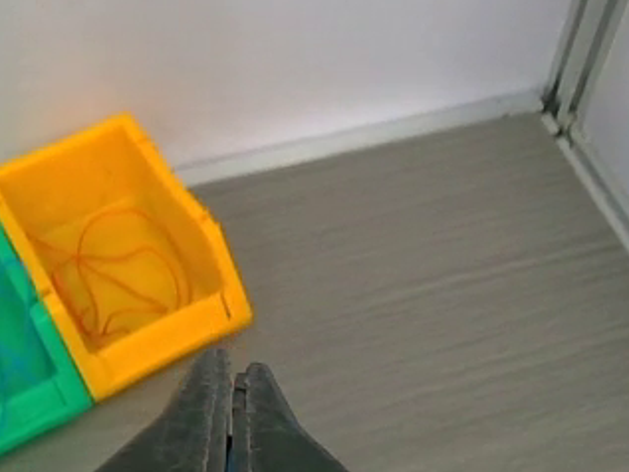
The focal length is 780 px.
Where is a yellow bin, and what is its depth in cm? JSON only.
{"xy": [125, 254], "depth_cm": 59.7}
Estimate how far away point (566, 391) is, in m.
0.51
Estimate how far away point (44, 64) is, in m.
0.55
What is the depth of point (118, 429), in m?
0.52
